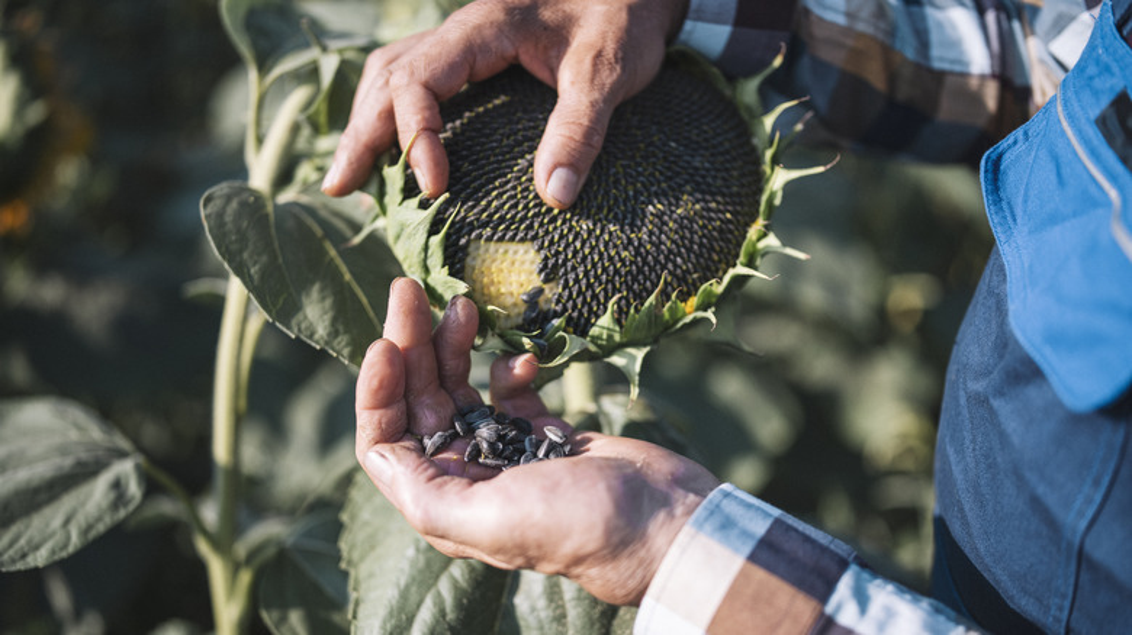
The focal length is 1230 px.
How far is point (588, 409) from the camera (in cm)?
61.0
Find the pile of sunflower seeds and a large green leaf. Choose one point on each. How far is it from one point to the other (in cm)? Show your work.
Pile of sunflower seeds: pixel (498, 438), depth ≈ 51.7 cm
Large green leaf: pixel (304, 266), depth ≈ 55.9 cm
Offset across the image ≈ 11.8 cm
Depth offset = 55.9 − 51.7 = 4.2 cm
Distance = √(offset across the image² + depth offset²) = √(11.8² + 4.2²) = 12.5 cm
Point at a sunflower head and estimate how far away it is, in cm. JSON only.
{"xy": [614, 226], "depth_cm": 51.2}
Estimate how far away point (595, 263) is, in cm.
50.5
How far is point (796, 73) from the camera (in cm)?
65.2
